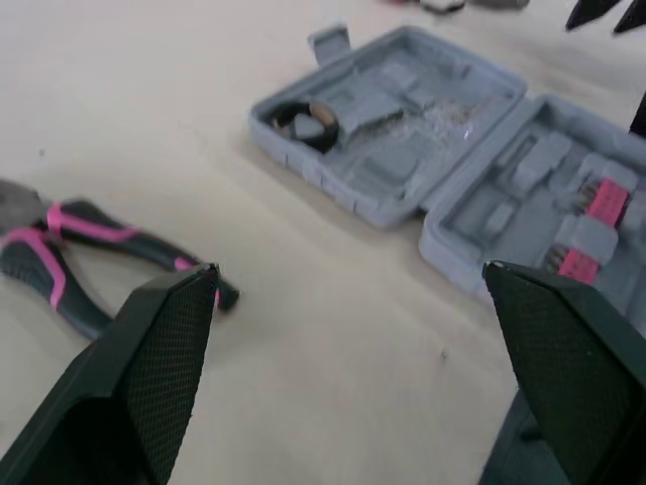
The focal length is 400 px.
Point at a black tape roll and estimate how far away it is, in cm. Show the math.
Pixel: (284, 115)
Edge pixels: (275, 108), (338, 136)
Apparent size = √((338 − 275)² + (136 − 108)²) = 69 px
Physical size ≈ 4.5 cm
Distance = focal length × physical size ÷ apparent size = 400 × 4.5 ÷ 69 = 26.1 cm
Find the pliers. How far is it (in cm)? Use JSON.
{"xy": [34, 222], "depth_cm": 19.9}
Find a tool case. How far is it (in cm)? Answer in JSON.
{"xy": [521, 179], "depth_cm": 24.8}
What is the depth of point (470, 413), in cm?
17.0
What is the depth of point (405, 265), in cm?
21.5
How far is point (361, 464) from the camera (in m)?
0.16
